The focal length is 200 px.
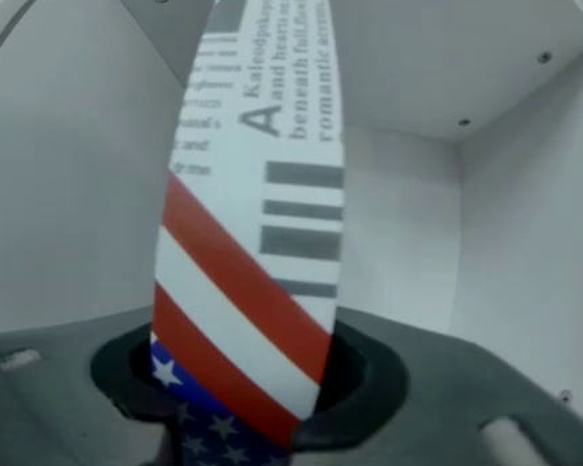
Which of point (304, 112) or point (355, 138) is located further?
point (355, 138)

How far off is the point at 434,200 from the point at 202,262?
351 millimetres

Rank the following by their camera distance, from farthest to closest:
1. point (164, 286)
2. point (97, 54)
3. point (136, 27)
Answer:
1. point (136, 27)
2. point (97, 54)
3. point (164, 286)

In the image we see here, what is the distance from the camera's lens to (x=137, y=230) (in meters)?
0.23

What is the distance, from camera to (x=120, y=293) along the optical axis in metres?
0.21

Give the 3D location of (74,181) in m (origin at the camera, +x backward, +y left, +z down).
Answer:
(-0.138, 0.233, -0.045)

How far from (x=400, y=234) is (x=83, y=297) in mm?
422

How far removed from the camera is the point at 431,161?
0.963 ft

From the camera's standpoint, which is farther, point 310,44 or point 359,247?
point 359,247

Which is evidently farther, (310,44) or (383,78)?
(383,78)

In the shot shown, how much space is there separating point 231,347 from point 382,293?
27.8 cm

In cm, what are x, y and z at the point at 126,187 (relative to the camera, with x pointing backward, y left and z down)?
(-20.9, 21.7, -5.4)

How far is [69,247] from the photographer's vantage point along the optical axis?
0.467 feet

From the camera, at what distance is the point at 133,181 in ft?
0.72

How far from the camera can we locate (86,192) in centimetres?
15.5

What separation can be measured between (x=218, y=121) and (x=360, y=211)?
26.4 cm

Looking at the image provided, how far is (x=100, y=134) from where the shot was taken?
0.15 m

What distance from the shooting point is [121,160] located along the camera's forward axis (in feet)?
0.63

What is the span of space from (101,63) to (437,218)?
20.54 inches

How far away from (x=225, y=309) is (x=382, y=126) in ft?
1.09

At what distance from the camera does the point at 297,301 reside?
2.05 inches

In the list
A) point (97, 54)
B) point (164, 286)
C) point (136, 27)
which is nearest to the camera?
point (164, 286)

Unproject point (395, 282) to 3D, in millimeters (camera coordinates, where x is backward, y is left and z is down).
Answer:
(-290, -150, 74)
